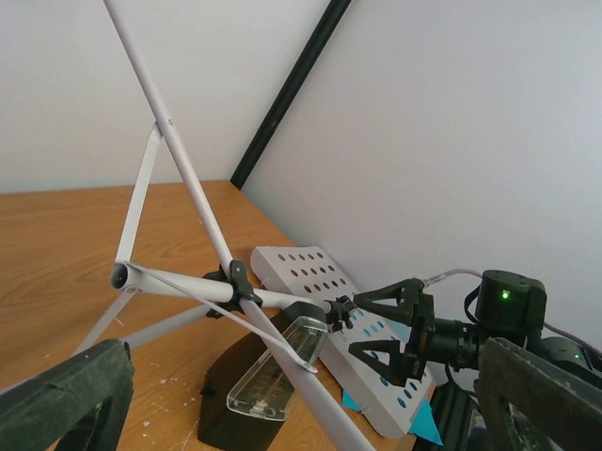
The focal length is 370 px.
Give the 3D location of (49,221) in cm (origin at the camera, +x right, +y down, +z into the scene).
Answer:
(-38.2, -0.8, 56.0)

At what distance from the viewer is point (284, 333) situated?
15.41 inches

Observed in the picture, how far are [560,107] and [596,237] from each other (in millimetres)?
237

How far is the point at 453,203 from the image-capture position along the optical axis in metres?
0.757

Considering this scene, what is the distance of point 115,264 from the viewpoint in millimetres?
265

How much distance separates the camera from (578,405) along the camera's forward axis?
60 mm

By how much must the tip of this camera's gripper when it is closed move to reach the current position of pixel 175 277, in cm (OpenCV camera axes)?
(-9.9, 0.6, 19.9)

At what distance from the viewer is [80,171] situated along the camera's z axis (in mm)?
638

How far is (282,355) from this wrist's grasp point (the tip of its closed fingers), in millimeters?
154

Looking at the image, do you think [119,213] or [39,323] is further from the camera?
[119,213]

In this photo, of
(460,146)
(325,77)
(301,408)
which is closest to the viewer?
(301,408)

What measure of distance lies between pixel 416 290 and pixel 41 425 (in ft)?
1.448

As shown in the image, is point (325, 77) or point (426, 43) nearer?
point (426, 43)

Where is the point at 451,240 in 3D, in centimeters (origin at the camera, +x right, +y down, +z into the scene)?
(32.3, 2.8, 76.9)

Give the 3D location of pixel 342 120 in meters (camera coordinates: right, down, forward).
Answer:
(0.105, -0.248, 0.861)

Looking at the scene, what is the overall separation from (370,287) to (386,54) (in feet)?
1.714

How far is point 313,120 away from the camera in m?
0.898

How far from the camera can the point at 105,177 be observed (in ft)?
2.256

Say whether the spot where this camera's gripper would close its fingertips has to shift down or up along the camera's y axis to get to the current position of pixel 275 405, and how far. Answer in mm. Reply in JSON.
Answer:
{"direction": "down", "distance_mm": 177}

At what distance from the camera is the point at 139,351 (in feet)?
1.565

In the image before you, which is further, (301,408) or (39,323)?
(301,408)

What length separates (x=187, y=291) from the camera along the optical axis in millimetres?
297

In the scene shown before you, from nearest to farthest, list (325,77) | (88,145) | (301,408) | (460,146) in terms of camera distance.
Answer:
1. (301,408)
2. (88,145)
3. (460,146)
4. (325,77)

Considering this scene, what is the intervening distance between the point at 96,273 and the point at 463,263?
678mm

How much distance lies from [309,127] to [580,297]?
0.660 m

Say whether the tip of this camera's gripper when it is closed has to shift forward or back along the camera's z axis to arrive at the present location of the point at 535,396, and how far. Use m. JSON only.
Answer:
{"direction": "back", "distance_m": 0.025}

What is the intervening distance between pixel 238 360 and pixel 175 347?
12.1 cm
